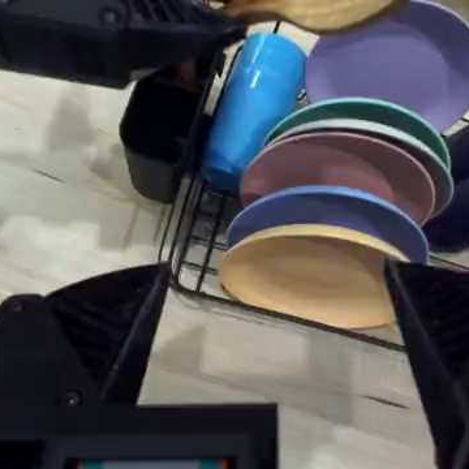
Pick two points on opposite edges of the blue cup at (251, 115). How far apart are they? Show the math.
Actual size ≈ 16.1 cm
Edges: (223, 189), (283, 37)
Size in pixels = sqrt((283 - 223)^2 + (189 - 37)^2) = 163 px
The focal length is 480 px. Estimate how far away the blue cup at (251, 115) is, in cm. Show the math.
Distance from the camera = focal length * actual size / size in pixels = 480 * 16.1 / 163 = 47.4 cm
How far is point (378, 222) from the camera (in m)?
0.39
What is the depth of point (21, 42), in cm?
17.4
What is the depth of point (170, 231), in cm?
48.2
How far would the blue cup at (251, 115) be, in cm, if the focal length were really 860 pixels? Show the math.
Distance from the camera = focal length * actual size / size in pixels = 860 * 16.1 / 163 = 84.9 cm
